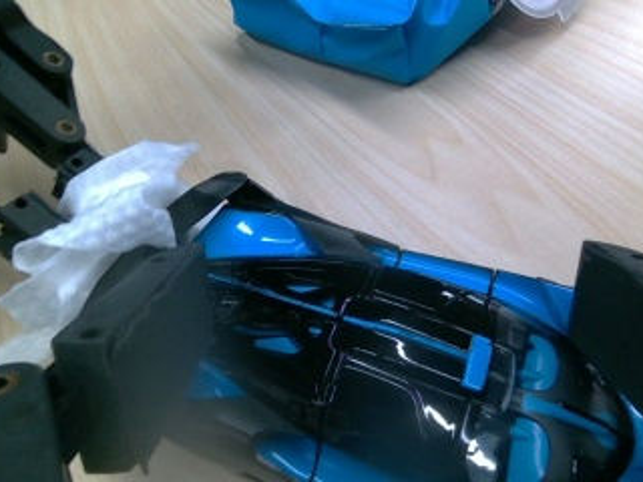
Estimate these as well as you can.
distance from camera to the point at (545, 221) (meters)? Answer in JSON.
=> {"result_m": 0.142}
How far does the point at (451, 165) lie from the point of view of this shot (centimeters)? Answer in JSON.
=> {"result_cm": 16.4}
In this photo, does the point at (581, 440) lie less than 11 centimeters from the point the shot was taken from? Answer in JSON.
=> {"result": true}
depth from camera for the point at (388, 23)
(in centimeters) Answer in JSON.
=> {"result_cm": 16.4}
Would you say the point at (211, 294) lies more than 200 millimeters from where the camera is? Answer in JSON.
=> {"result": false}
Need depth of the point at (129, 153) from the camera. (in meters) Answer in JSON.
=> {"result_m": 0.114}
